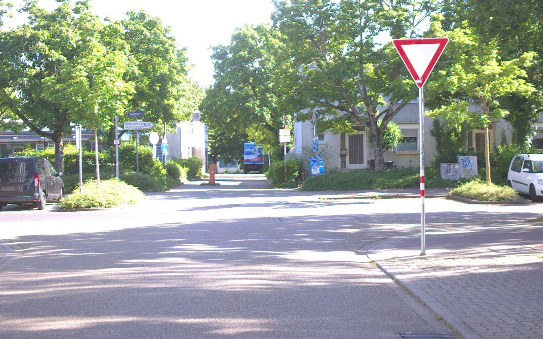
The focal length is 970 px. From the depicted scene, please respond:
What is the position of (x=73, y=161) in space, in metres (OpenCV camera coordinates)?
(-8.77, -0.22, 43.38)

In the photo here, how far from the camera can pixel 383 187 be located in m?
40.8

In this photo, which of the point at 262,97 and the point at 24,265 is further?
the point at 262,97

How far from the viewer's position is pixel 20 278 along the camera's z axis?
1301 centimetres

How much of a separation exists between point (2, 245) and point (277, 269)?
7.20 meters

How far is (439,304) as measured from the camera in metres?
10.0

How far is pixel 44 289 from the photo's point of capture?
11824 mm

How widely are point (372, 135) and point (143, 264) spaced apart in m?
39.0

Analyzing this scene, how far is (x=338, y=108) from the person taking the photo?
46560 mm

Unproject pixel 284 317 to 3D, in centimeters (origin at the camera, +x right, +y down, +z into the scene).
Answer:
(14, 144, 930)

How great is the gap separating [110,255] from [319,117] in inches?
1451

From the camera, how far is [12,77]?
37376 mm

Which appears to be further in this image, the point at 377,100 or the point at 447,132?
the point at 447,132

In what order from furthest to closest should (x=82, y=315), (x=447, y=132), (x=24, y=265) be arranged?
(x=447, y=132)
(x=24, y=265)
(x=82, y=315)

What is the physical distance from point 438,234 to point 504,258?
19.3ft

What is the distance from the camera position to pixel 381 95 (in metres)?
46.5

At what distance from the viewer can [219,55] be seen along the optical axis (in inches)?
3008

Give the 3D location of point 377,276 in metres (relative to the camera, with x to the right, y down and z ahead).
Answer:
(1.42, 1.44, 12.73)

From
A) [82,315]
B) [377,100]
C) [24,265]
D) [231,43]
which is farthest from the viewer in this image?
[231,43]

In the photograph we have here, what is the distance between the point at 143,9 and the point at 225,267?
1215 inches

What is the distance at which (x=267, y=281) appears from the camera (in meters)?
12.0

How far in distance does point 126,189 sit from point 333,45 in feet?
41.0

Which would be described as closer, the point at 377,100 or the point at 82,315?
the point at 82,315
